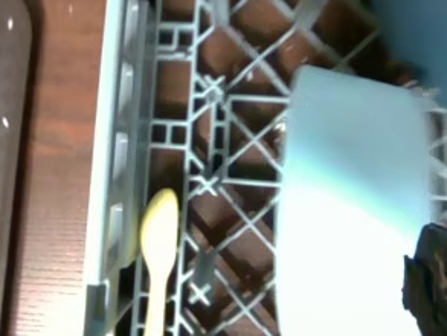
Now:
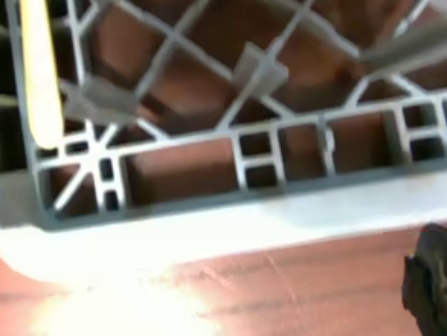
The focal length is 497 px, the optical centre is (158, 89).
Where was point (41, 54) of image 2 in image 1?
out of view
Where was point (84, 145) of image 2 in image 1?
out of view
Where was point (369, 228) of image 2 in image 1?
out of view
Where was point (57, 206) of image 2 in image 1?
out of view
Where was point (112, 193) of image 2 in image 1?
out of view
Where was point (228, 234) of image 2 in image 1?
out of view
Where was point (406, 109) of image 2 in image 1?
out of view
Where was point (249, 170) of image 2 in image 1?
out of view
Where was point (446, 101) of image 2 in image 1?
out of view
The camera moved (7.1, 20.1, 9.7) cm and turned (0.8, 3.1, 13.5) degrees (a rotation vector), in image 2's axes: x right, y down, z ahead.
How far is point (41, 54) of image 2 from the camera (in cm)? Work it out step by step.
Match in image 1: out of view, so can't triangulate
Estimated depth ≈ 20.5 cm
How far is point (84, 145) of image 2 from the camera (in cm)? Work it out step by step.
Match in image 1: out of view, so can't triangulate
Estimated depth ≈ 21.6 cm
